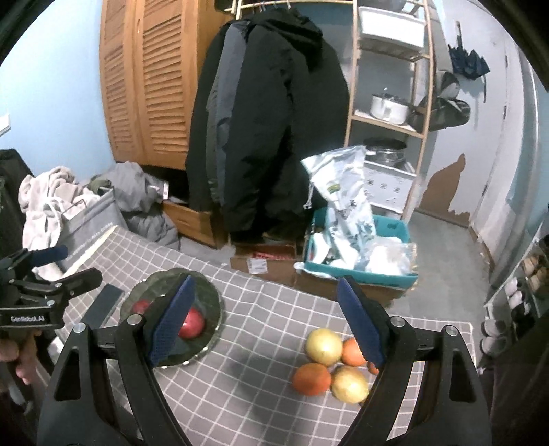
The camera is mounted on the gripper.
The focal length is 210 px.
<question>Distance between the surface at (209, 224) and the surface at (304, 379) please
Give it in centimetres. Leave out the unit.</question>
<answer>80.5</answer>
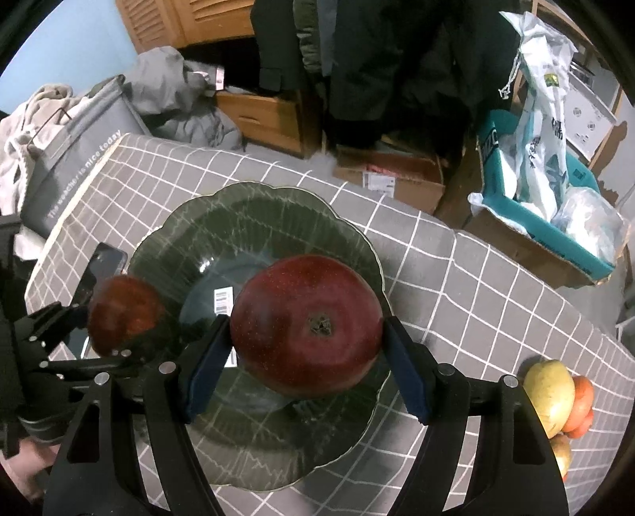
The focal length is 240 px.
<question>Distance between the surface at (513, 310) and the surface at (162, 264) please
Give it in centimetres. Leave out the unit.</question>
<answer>35.4</answer>
